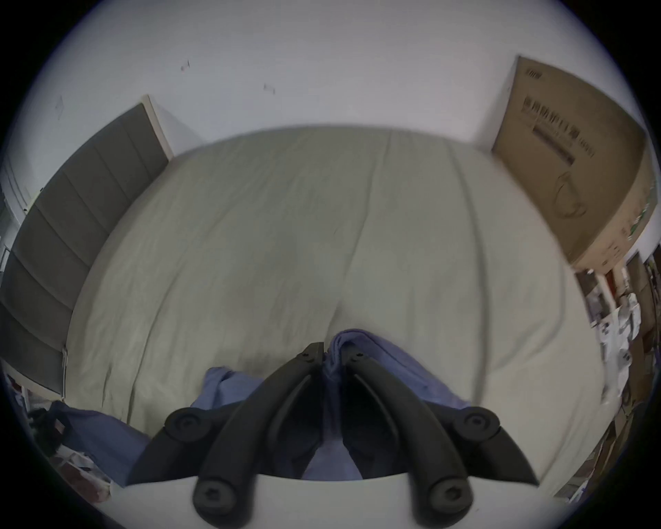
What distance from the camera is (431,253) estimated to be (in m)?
0.277

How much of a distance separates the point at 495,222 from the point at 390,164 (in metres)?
0.278

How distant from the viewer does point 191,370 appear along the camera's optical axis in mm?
195

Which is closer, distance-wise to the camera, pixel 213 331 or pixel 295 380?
pixel 295 380

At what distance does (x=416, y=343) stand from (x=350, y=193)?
284 millimetres

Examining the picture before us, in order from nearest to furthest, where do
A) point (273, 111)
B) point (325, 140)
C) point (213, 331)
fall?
point (213, 331), point (325, 140), point (273, 111)

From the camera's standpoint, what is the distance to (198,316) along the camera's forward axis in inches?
9.33

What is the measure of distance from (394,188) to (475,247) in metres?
0.197

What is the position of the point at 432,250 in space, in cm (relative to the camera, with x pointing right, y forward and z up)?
(16.1, 28.1, 2.3)

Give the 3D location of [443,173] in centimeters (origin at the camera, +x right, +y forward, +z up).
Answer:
(28.7, 40.7, 23.3)

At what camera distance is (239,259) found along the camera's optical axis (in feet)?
0.940

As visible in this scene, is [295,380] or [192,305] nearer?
[295,380]

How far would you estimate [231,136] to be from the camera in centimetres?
64.5

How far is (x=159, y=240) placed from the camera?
32.9 cm

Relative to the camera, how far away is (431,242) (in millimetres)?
289

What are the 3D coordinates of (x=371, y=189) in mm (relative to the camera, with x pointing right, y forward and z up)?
(82, 362, 148)

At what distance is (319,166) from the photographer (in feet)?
1.379

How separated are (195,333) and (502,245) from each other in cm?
54.8

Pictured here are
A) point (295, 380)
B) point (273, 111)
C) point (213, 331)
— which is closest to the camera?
point (295, 380)

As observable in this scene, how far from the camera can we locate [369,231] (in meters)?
0.304

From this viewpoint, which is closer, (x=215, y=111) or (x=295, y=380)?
(x=295, y=380)

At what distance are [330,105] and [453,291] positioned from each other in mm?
708

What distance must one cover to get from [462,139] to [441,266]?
0.702 meters
